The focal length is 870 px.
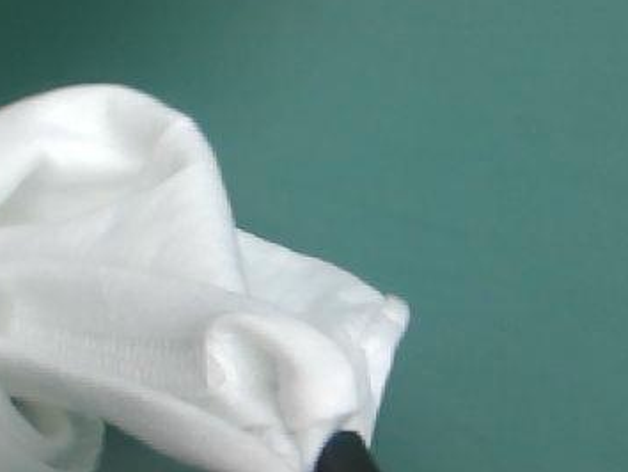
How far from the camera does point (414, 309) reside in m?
0.329

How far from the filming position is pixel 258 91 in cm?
33.5

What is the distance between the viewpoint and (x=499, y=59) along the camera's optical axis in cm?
33.7

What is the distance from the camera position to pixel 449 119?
0.336 meters

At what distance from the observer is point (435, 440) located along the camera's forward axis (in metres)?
0.325

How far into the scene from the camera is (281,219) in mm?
331

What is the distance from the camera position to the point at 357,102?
33.6cm

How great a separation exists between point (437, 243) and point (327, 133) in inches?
2.32

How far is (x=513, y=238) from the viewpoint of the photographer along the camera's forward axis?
1.090 feet

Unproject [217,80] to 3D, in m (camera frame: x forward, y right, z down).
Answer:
(0.336, -0.037, -0.059)

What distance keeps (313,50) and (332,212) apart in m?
0.062

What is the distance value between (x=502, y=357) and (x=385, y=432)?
52 millimetres

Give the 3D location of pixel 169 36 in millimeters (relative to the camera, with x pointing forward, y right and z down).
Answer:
(337, -55, -76)

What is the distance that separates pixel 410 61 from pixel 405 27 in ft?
0.043

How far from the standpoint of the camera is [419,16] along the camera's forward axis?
338mm

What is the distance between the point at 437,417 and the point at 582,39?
0.501 ft

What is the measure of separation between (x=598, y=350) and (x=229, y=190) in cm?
15.0

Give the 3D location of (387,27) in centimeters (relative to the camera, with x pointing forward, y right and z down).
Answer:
(33.8, 2.8, -7.9)
